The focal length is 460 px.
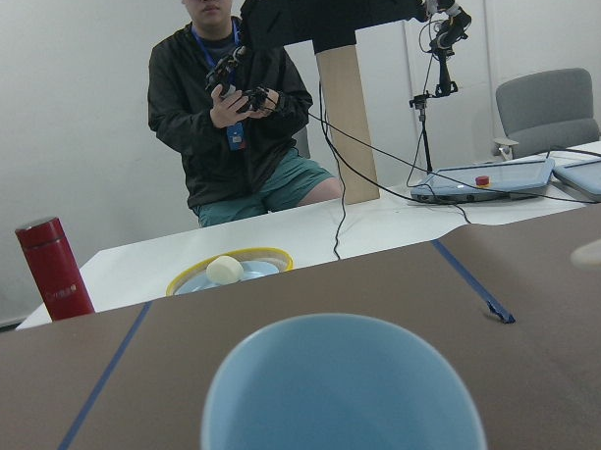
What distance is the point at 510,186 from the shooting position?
97.5 cm

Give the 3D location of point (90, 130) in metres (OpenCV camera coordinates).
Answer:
(-1.078, -0.485, 2.337)

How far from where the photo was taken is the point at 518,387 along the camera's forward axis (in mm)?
335

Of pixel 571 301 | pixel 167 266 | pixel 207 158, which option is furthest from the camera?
pixel 207 158

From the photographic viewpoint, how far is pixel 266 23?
3.526ft

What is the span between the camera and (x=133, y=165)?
2.41 meters

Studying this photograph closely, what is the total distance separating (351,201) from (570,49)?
6.434ft

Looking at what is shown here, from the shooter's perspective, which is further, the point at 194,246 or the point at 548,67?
the point at 548,67

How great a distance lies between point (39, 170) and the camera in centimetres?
237.4

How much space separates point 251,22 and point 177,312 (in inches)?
30.42

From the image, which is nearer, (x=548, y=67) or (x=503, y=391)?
(x=503, y=391)

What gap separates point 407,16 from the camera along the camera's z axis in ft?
3.57

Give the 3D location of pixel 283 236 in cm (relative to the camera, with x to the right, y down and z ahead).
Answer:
(-4.1, 2.8, 108.3)

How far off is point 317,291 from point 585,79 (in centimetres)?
214.6

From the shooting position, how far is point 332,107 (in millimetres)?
1134

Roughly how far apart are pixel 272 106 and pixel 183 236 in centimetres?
48.3

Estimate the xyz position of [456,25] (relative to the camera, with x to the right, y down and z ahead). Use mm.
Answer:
(392, -503, 1148)

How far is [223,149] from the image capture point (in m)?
1.48

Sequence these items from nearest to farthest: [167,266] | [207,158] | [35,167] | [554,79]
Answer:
1. [167,266]
2. [207,158]
3. [554,79]
4. [35,167]

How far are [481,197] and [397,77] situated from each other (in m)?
1.57

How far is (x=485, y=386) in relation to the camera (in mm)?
343

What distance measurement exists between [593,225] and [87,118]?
2341mm

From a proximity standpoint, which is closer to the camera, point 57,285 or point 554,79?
point 57,285
